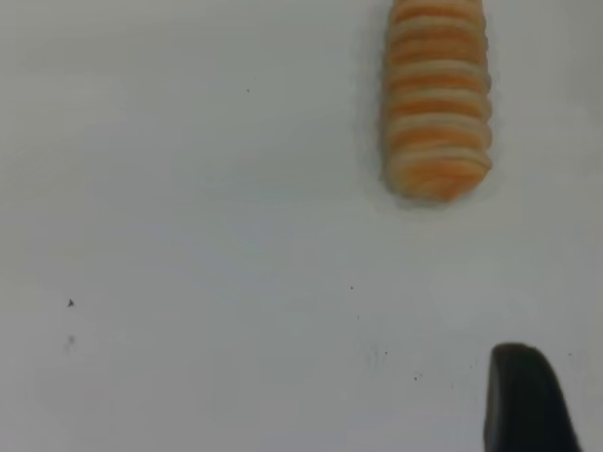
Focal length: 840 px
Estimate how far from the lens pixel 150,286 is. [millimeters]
480 millimeters

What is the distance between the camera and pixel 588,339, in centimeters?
47.0 centimeters

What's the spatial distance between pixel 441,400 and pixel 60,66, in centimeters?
30.7 centimeters

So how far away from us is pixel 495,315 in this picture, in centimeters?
47.5 centimeters

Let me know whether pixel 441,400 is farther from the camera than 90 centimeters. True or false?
false

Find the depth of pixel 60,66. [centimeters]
53.2 centimeters

